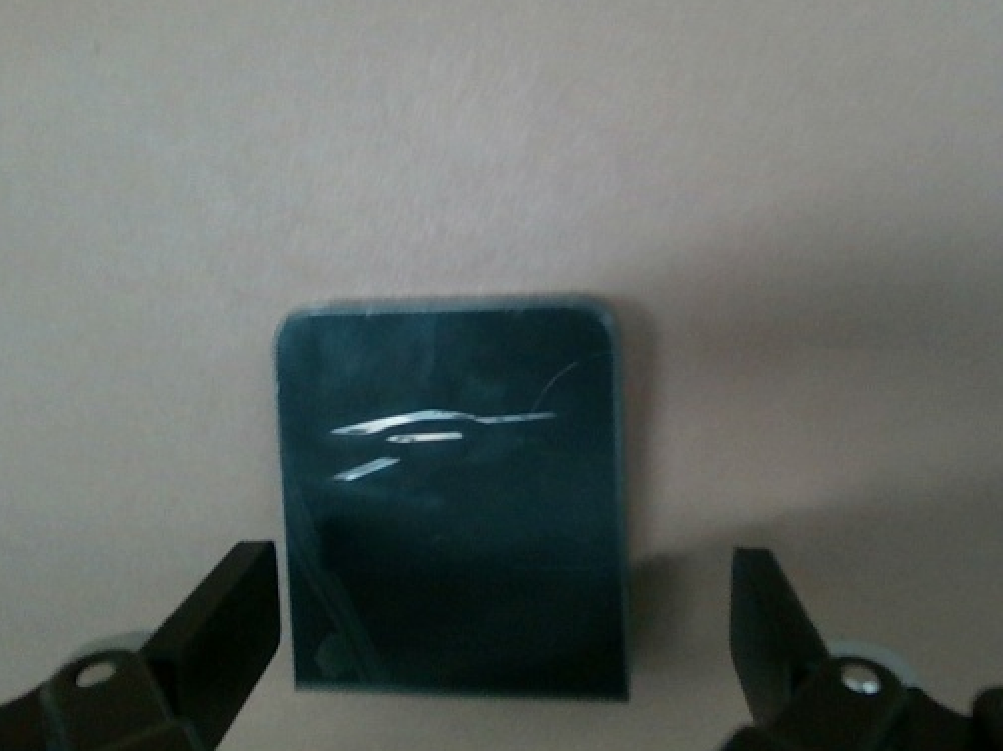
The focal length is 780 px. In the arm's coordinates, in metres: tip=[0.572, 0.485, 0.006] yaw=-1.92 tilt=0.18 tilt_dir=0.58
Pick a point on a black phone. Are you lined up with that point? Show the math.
Black phone: at (454, 492)
Going straight down, the gripper lands at: (511, 565)
Gap right in the picture ≈ -0.013 m
Gap up in the picture ≈ 0.015 m
Picture right, in the arm's axes = (cos(yaw), sin(yaw)) = (cos(-1.92), sin(-1.92)) = (-0.342, -0.940)
Picture up, in the arm's axes = (-sin(yaw), cos(yaw)) = (0.940, -0.342)
Move = gap right * picture right + gap up * picture up = -0.013 * (-0.342, -0.940) + 0.015 * (0.940, -0.342) = (0.019, 0.007) m
New position = tip + move = (0.572, 0.485) + (0.019, 0.007) = (0.591, 0.492) m
Length of the move = sqrt(0.019^2 + 0.007^2) = 0.02025 m
Lined up (within 0.02 m)? 0.02025 >= 0.02, so no
